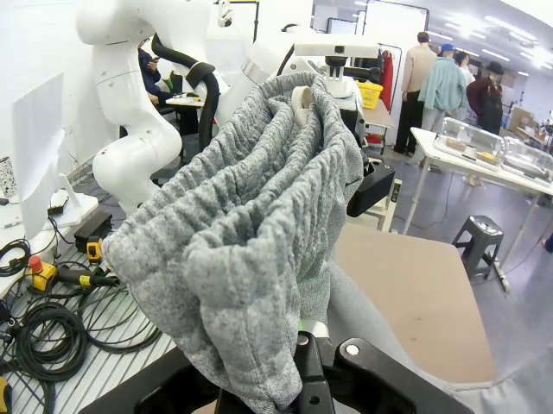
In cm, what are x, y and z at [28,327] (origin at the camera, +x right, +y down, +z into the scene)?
(-61.6, 28.0, 55.7)

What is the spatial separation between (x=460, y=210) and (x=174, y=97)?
3.05m

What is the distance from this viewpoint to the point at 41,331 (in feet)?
1.88

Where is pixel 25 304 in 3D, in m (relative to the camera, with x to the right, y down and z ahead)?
(-0.691, 0.247, 0.630)

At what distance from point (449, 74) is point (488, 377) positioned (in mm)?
3752

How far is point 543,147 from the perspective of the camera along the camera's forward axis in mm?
3841

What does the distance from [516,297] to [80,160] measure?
13.928ft

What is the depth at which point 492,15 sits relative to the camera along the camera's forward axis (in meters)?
3.72

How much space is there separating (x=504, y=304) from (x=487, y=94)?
2669 millimetres

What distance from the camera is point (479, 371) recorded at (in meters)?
0.46

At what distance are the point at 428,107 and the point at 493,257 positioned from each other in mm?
2131

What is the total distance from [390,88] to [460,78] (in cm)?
95.9

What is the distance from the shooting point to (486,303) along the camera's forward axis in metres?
1.79

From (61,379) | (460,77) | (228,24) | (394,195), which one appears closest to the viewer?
(61,379)

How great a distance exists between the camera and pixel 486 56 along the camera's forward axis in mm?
4188

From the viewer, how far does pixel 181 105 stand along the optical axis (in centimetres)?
233.9

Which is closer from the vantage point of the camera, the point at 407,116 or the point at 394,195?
the point at 394,195

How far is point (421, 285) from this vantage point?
2.211 ft

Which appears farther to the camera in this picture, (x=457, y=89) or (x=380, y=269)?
(x=457, y=89)

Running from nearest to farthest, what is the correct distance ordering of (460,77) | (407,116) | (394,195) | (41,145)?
(41,145)
(394,195)
(460,77)
(407,116)

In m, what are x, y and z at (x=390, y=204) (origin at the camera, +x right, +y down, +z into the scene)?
(0.723, -0.060, 1.915)

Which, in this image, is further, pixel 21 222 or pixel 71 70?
pixel 71 70

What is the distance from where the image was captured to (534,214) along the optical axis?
3073mm
